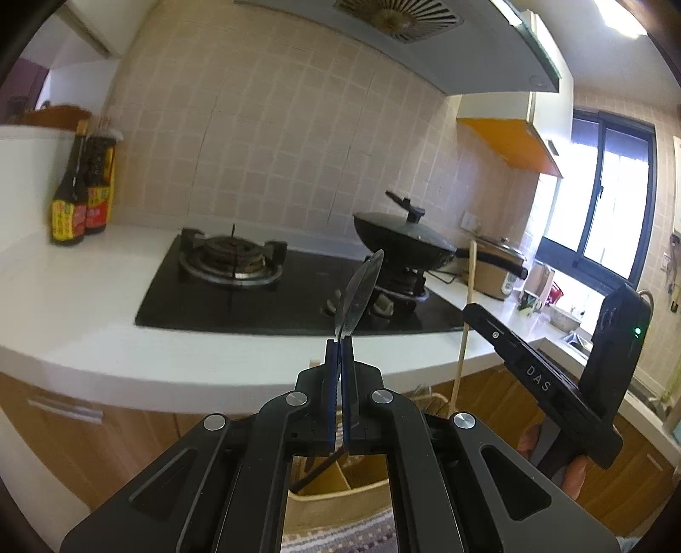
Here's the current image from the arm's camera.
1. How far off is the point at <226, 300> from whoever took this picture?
37.8 cm
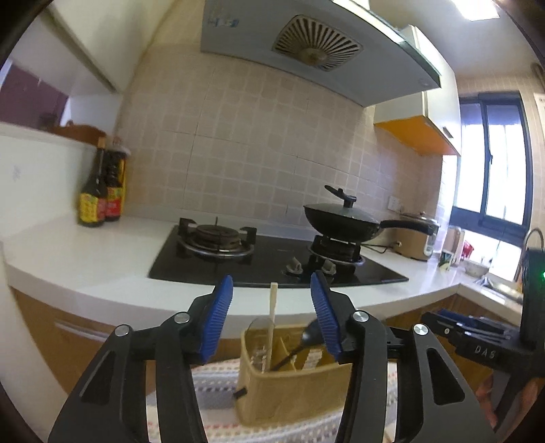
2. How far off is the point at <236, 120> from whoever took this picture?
77.8 cm
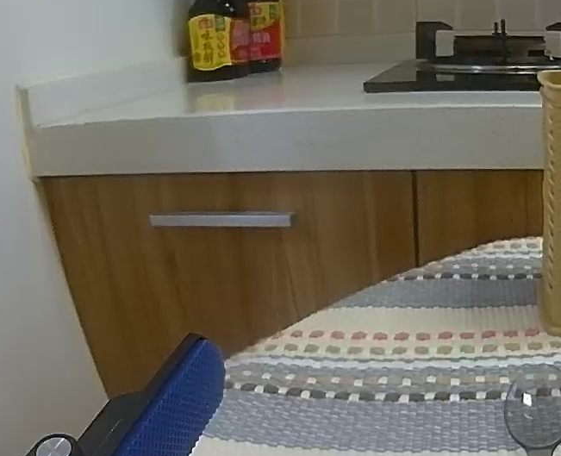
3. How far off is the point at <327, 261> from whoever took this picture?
47.3 cm
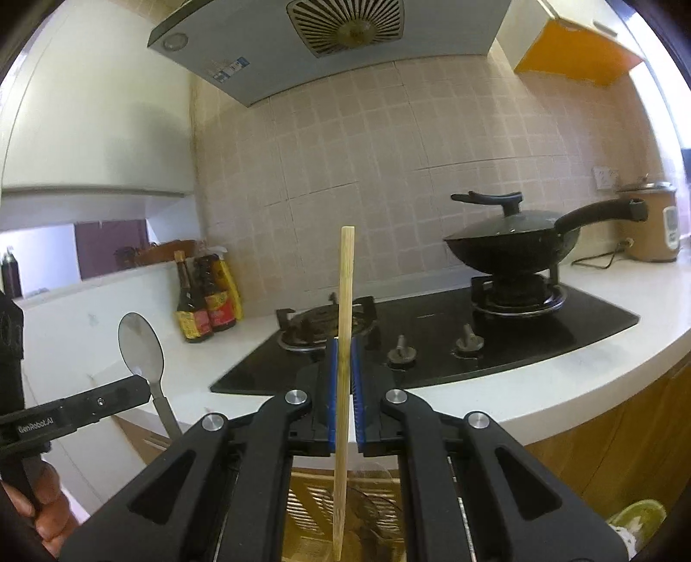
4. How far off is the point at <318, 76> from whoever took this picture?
69.9 cm
